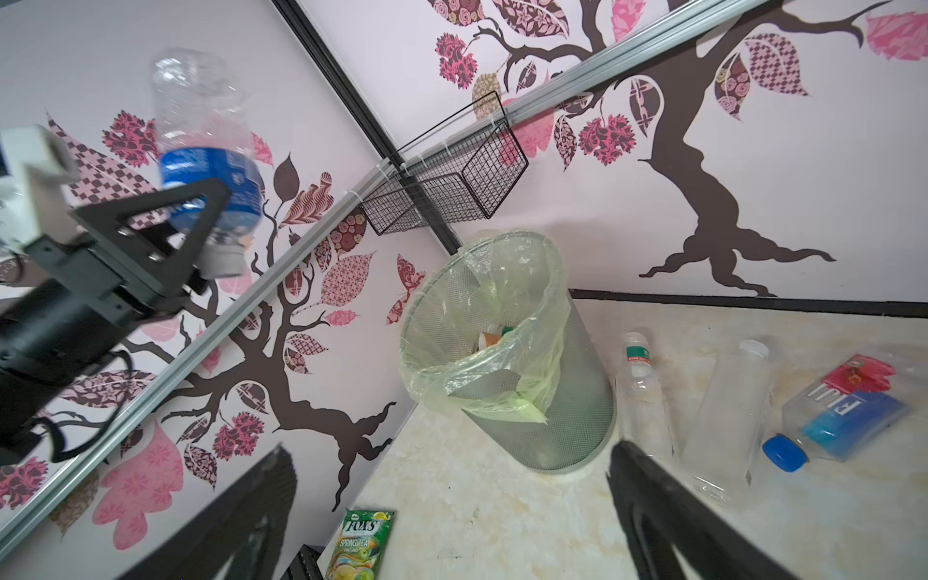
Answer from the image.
Of the two upright gridlines in a rule-of-thirds overlay, which one, right or left, is more distant from the blue-labelled bottle @ (201, 115)? Right.
Suppose the image is cut down the middle and the two halves trade places. Would the blue-labelled bottle @ (201, 115) then sit in the left-hand half? No.
